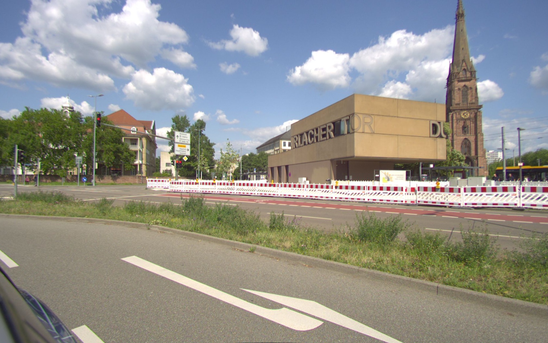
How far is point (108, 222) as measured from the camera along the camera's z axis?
8.63 meters

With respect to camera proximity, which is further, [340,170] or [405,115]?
[340,170]

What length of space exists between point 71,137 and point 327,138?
72313mm

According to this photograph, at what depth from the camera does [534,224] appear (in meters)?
8.91

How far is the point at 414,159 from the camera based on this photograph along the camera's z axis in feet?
76.0

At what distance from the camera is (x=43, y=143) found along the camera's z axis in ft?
231

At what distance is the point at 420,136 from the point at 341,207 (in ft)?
45.1

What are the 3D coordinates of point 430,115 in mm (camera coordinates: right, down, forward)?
(13379, -4434, 23738)

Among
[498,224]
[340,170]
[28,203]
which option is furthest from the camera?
[340,170]

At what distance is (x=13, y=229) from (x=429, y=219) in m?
13.1

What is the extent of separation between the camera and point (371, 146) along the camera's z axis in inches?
861

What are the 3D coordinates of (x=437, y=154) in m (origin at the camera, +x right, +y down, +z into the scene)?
(14.15, -1.29, 23.94)

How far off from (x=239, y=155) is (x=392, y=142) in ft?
55.4

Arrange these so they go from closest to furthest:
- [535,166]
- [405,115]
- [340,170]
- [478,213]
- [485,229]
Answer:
1. [485,229]
2. [478,213]
3. [405,115]
4. [340,170]
5. [535,166]

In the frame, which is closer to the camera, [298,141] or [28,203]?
[28,203]

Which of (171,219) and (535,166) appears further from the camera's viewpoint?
(535,166)

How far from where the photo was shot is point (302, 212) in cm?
1217

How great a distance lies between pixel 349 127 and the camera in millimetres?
21982

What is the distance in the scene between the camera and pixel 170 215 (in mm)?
9675

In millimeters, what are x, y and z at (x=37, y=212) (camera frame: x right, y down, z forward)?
(-8919, 1567, 10941)

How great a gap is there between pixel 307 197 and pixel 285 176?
52.0 feet

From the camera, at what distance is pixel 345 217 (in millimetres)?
10608

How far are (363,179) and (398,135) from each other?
4969 mm
